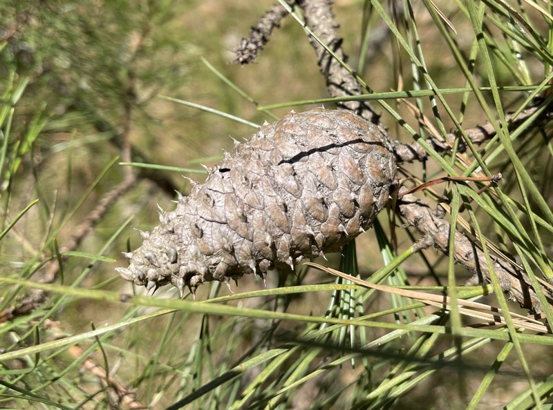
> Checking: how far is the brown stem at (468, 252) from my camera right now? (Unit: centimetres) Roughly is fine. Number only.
18
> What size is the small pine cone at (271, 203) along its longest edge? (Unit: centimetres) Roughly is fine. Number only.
8
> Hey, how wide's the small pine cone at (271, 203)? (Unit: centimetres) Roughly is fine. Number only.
4
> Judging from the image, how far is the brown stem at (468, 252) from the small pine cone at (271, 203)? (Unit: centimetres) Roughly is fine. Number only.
6
